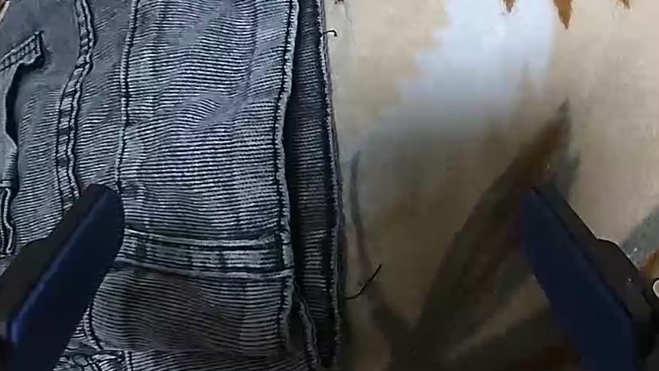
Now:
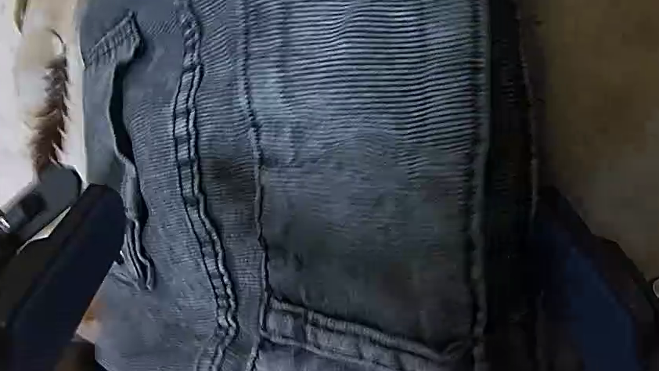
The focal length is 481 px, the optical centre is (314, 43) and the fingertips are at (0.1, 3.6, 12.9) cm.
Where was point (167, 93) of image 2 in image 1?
[59, 83]
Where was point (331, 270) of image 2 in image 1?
[171, 197]
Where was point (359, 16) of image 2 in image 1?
[213, 24]
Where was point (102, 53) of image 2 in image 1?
[4, 67]
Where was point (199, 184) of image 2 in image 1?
[72, 147]
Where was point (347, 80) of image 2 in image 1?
[198, 60]
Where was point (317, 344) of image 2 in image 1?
[154, 259]
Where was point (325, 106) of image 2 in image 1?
[180, 77]
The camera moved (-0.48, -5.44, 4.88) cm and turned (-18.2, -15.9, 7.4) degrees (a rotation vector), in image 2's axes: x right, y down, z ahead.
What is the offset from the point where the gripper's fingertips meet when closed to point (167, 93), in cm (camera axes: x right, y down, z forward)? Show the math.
Match in image 1: (59, 83)
Lens distortion: large, but it mostly cancels out here
Without the rotation = (59, 83) rotated by (18.2, 15.9, -7.4) degrees = (207, -47)
Parallax in y = -47 − 93 = -140 px
Pixels from centre = -47 − 43 = -90 px
Depth = (focal length × move down − pixels from centre × move ahead) / parallax = (481 × (-5.44) − (-90) × 4.88) / (-140) = (-2616.64 − (-439.2)) / (-140) = -2177.44 / (-140) = 15.6 cm
Right of the camera ≈ -5.0 cm
Down from the camera ≈ 1.7 cm
From the fingertips = (right, down, depth) − fingertips = (-5.0, 1.7, 15.6) − (0.1, 3.6, 12.9) = (-5.1, -1.9, 2.7) cm
Would closing now pinch that exact spot? no
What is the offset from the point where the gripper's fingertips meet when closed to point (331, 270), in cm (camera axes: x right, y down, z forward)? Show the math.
Match in image 1: (171, 197)
Lens distortion: large, but it mostly cancels out here
Without the rotation = (171, 197) rotated by (18.2, 15.9, -7.4) degrees = (322, 43)
Parallax in y = 43 − 270 = -227 px
Pixels from centre = 43 − 43 = 0 px
Depth = (focal length × move down − pixels from centre × move ahead) / parallax = (481 × (-5.44) − 0 × 4.88) / (-227) = (-2616.64 − 0) / (-227) = -2616.64 / (-227) = 11.5 cm
Right of the camera ≈ 0.4 cm
Down from the camera ≈ 5.9 cm
From the fingertips = (right, down, depth) − fingertips = (0.4, 5.9, 11.5) − (0.1, 3.6, 12.9) = (0.3, 2.3, -1.4) cm
Would closing now pinch that exact spot? no
